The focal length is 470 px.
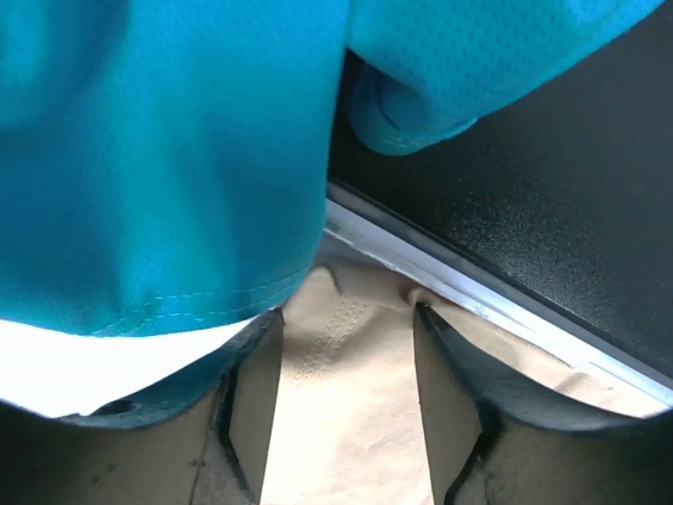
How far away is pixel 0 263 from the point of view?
0.069 m

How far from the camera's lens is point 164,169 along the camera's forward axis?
0.264 ft

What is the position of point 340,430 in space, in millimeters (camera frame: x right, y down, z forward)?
(1, 66, 173)

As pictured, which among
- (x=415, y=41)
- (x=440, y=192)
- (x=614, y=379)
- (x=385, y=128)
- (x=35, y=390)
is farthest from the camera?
(x=35, y=390)

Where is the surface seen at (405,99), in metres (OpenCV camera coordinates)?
(0.010, -0.021, 0.064)

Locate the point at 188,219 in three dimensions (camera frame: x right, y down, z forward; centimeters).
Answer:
(-2.8, -0.6, 9.0)

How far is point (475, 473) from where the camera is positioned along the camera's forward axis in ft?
0.251

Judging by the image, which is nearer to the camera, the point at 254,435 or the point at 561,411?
the point at 561,411

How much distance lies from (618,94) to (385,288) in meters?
0.080

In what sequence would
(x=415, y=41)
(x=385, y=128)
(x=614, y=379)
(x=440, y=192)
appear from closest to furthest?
(x=415, y=41), (x=385, y=128), (x=440, y=192), (x=614, y=379)

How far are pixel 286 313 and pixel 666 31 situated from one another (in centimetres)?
12.0

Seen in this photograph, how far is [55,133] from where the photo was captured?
6.4 cm

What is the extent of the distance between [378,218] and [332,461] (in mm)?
120

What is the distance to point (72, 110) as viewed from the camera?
64mm

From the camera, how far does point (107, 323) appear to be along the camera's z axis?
3.91 inches

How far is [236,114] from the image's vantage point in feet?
0.225

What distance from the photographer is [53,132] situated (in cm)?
6.4

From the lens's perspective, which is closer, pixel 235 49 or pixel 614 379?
pixel 235 49

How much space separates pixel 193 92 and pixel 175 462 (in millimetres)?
51

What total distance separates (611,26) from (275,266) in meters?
0.075

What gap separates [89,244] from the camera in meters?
0.084

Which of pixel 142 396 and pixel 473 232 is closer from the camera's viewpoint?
pixel 142 396
